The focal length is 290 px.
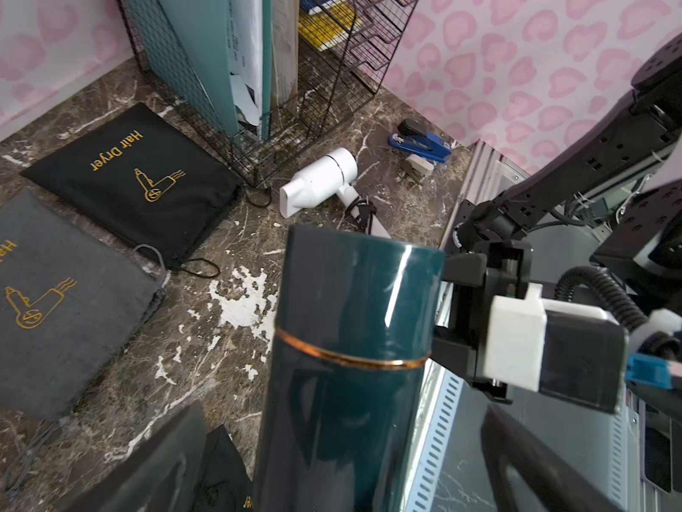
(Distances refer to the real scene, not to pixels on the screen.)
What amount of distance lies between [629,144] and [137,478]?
1.708ft

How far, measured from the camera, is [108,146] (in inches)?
17.73

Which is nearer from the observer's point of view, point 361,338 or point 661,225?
point 361,338

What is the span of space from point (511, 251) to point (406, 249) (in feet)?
0.465

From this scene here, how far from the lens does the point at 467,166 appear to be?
0.726m

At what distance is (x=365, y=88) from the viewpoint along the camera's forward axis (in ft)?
2.307

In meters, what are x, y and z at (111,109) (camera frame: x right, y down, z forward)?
(-0.402, -0.240, 0.499)

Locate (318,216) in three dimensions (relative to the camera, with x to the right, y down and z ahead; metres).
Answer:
(-0.043, -0.070, 0.549)

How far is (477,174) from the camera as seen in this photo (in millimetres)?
724

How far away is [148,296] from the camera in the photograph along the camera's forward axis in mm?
397

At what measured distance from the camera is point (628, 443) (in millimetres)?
587

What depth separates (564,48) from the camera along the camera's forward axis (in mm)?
571

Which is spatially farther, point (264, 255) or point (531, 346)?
point (264, 255)

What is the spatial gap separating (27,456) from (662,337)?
1.868 feet

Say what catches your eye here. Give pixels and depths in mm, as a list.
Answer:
- barrel (348, 354): 86 mm
- blue stapler (421, 142): 660 mm
- white hair dryer (321, 181): 500 mm

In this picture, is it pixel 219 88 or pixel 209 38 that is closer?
pixel 209 38

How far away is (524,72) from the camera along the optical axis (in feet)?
2.061

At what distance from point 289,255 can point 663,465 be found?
3.050ft
